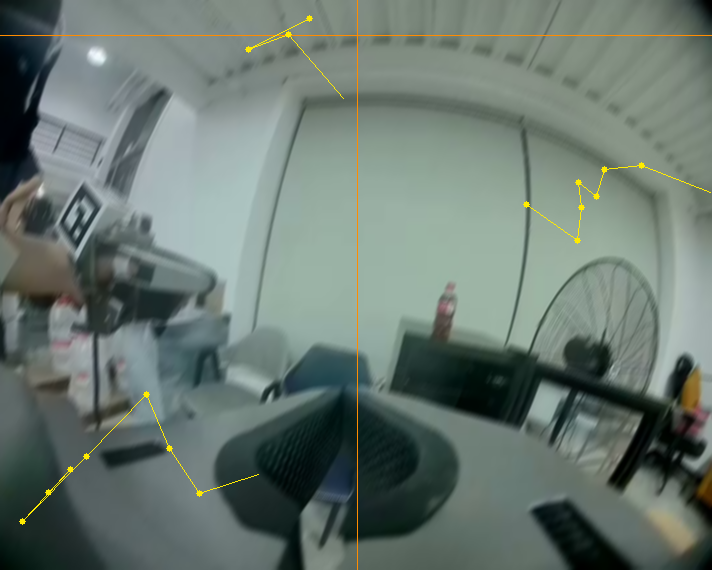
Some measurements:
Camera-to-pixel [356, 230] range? 122.0 cm
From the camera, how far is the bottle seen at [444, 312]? 60.3 cm
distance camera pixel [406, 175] 116.8 cm
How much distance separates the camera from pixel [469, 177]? 110.1 cm
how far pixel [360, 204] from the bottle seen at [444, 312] 89.1 cm
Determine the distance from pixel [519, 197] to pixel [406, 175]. 75.2 cm
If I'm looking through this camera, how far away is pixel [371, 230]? 120.6 cm
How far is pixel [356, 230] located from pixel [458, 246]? 62.3 cm
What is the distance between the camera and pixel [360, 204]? 121.7 cm
